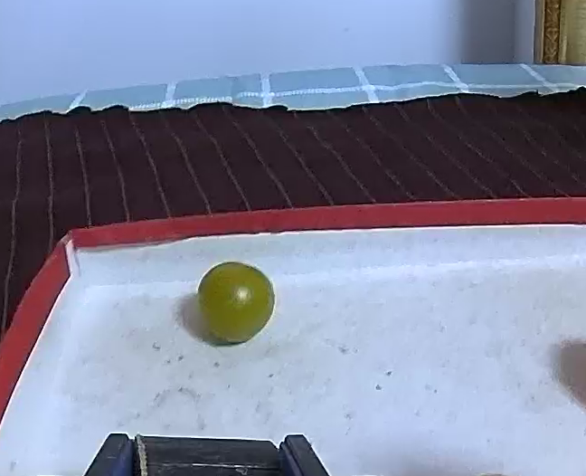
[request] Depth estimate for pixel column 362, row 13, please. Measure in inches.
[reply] 32.6 in, roughly.
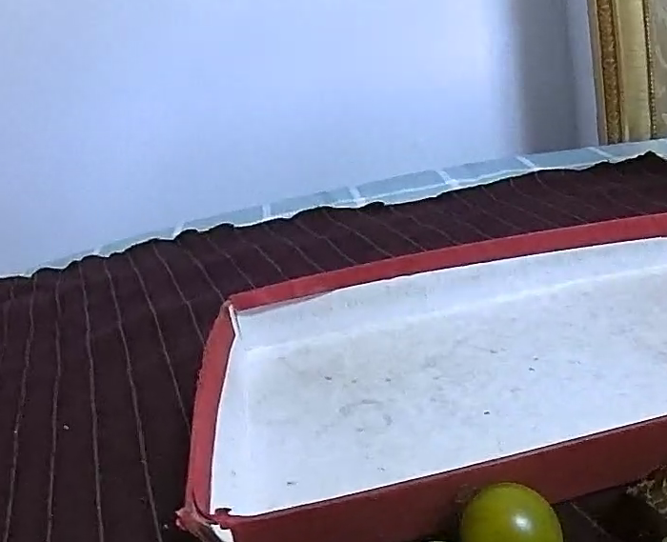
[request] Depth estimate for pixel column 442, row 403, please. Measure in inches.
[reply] 12.3 in, roughly.
